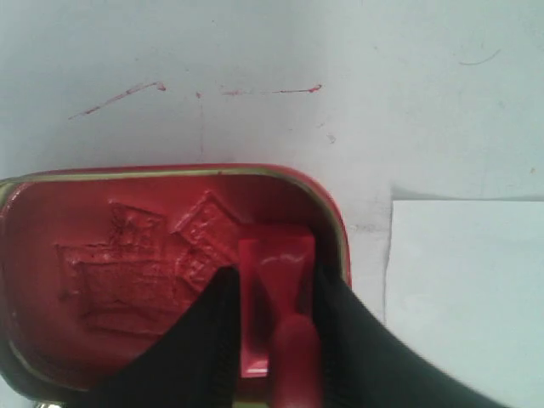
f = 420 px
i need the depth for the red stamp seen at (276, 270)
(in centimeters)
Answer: 11.0 cm
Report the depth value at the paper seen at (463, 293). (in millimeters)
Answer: 187 mm
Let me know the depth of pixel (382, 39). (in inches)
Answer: 6.9 in
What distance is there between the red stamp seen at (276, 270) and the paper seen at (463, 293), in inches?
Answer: 4.6 in
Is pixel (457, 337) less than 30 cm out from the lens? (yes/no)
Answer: yes
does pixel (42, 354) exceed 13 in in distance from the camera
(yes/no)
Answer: no
